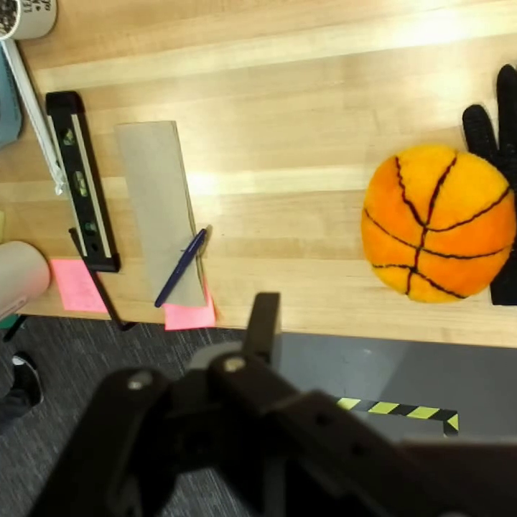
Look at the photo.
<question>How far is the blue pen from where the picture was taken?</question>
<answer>61.4 centimeters.</answer>
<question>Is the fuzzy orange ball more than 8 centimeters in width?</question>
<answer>Yes.</answer>
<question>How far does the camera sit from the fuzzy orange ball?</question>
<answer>40.8 centimeters.</answer>
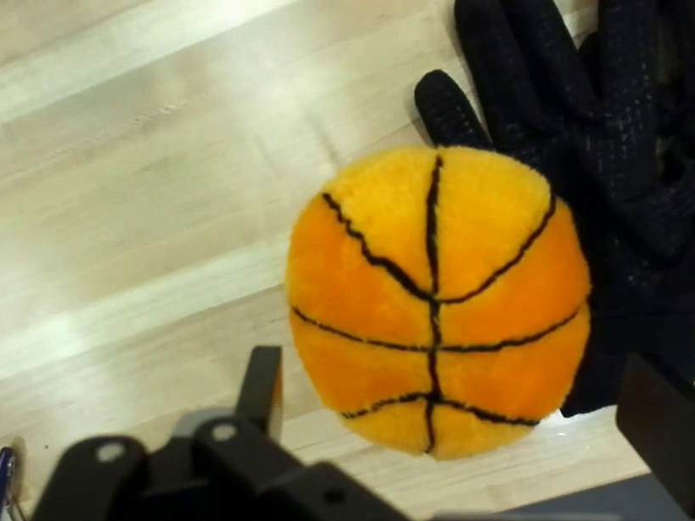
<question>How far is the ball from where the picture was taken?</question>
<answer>22.3 centimeters.</answer>
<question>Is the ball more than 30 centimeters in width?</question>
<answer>No.</answer>
